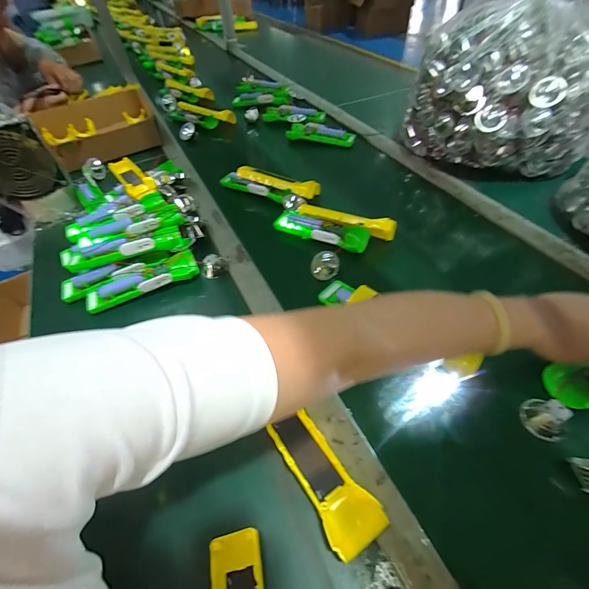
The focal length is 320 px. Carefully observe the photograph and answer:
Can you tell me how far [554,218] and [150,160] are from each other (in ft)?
2.805

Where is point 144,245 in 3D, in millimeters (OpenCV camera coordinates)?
(-229, -75, 490)

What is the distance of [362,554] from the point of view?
0.924ft

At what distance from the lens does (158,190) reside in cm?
59.6

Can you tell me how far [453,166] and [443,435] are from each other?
0.554 m

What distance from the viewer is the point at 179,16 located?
73.56 inches

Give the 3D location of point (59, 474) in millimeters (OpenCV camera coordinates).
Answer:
(-109, 84, 150)

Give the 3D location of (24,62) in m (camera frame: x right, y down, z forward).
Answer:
(-0.853, -0.734, 1.016)

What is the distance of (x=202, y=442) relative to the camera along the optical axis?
7.91 inches

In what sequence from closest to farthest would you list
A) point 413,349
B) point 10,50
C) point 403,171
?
point 413,349 < point 403,171 < point 10,50

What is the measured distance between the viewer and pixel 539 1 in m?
0.505

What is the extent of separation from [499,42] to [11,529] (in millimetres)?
773

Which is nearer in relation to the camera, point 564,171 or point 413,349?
point 413,349

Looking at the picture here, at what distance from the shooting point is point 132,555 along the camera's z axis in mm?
289

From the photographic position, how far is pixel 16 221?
878 millimetres

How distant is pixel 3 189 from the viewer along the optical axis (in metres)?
0.591

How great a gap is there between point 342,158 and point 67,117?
72.5cm

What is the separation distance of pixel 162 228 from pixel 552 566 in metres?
0.626

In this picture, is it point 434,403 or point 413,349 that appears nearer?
point 413,349

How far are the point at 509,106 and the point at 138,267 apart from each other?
25.92 inches

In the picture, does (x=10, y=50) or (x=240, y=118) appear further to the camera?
(x=10, y=50)

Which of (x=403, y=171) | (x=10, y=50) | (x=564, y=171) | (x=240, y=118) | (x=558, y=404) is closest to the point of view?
(x=558, y=404)

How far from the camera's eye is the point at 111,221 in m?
0.529
